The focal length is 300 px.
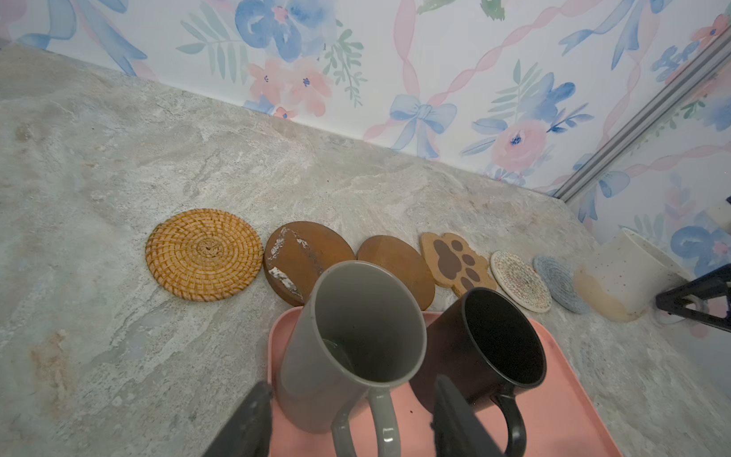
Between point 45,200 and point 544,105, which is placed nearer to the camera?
point 45,200

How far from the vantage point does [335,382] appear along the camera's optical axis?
0.173m

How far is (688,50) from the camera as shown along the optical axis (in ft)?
2.091

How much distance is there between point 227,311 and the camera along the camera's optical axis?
0.884 feet

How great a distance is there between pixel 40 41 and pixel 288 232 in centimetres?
45.2

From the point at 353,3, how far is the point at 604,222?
2.485 feet

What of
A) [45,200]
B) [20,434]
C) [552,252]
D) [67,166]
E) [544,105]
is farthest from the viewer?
[544,105]

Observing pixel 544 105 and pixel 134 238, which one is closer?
pixel 134 238

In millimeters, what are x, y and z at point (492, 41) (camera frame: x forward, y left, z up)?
(541, -222, 311)

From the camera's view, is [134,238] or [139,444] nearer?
[139,444]

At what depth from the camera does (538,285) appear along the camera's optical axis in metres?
0.504

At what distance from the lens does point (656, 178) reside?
0.704 meters

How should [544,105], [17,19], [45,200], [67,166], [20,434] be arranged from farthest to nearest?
[544,105], [17,19], [67,166], [45,200], [20,434]

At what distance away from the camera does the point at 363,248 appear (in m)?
0.381

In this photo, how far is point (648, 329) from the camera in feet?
1.879

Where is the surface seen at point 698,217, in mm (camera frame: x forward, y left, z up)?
(639, -660, 22)

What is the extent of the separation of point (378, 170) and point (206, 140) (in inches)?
11.01

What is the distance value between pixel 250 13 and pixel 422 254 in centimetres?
41.8

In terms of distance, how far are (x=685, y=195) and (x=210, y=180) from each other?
90.2cm

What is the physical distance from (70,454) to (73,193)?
219 millimetres

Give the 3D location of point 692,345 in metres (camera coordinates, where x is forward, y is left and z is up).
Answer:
(0.620, -0.629, -0.210)

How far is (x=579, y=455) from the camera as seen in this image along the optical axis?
1.093 feet

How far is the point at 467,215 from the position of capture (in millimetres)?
567
